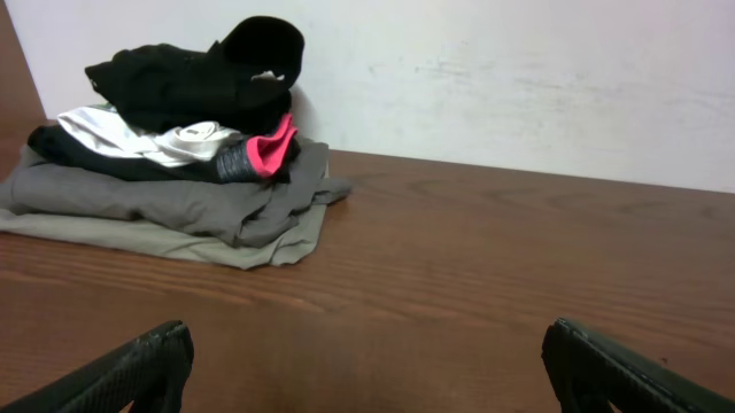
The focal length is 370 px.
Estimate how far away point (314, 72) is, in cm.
57.2
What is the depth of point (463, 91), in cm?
57.5
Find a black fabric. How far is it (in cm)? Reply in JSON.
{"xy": [172, 86], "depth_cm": 39.7}
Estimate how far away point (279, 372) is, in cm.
26.8
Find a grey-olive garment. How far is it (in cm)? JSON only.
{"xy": [241, 212], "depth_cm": 33.8}
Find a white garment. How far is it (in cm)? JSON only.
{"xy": [190, 143], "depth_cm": 37.6}
